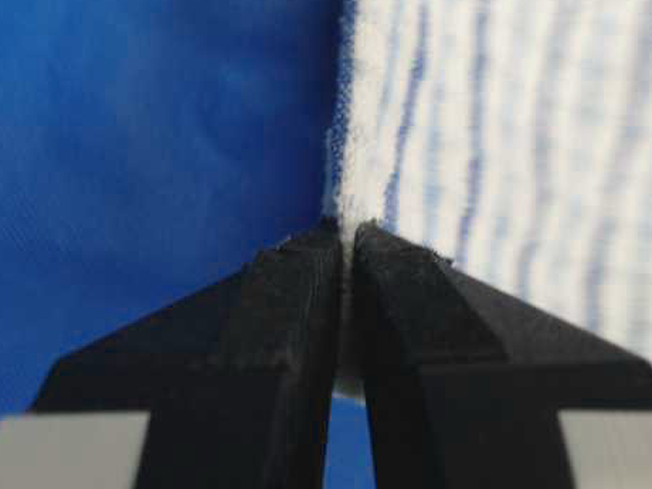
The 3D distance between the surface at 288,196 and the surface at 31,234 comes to 63 mm.
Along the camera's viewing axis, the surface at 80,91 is 216 mm out.
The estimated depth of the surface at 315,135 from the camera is 227 mm.
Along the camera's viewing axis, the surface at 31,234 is 216 mm out.
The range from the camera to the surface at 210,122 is 224 mm.
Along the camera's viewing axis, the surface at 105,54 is 216 mm out.
